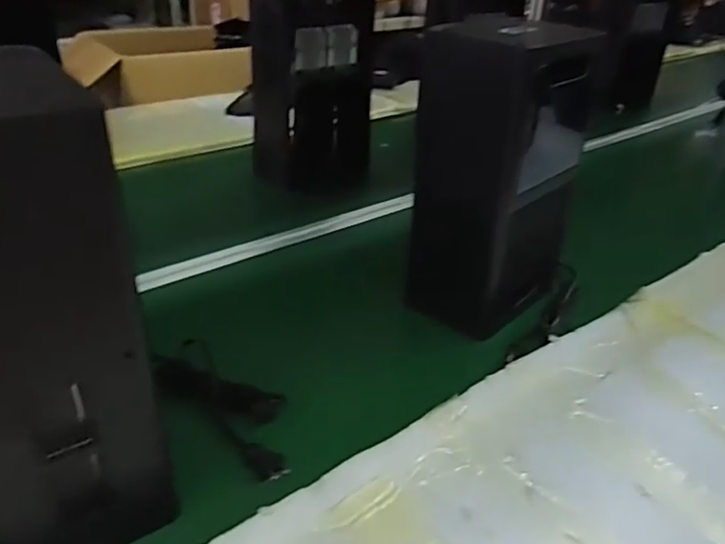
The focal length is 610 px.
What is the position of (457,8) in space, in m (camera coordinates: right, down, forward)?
(0.199, -0.548, 1.262)

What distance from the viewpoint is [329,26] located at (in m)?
1.085

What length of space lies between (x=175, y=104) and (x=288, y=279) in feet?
2.950

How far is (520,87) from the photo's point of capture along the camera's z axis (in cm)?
62.2

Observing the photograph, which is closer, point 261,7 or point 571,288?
point 571,288

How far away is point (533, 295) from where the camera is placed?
0.799 metres

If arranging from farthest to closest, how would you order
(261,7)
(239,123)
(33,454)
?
1. (239,123)
2. (261,7)
3. (33,454)

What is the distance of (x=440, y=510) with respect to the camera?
1.726 feet

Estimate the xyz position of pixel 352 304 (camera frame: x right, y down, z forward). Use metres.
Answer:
(-0.014, 0.044, 0.837)

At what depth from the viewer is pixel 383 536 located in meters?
0.501

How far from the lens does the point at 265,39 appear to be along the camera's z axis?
1040 mm

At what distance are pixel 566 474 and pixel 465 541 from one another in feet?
0.403

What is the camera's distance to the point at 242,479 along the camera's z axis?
549 millimetres

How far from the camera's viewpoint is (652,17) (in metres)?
1.585

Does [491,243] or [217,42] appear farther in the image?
[217,42]

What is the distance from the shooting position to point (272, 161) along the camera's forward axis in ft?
3.677

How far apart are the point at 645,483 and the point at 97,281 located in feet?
1.639

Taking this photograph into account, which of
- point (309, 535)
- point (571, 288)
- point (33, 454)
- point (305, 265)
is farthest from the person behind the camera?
point (305, 265)

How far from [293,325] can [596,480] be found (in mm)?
400

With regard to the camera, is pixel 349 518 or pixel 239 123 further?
pixel 239 123

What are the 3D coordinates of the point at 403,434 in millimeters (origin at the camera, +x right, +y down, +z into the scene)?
(39, 156, 580)

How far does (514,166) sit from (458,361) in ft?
0.759

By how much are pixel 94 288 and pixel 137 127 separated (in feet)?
4.025
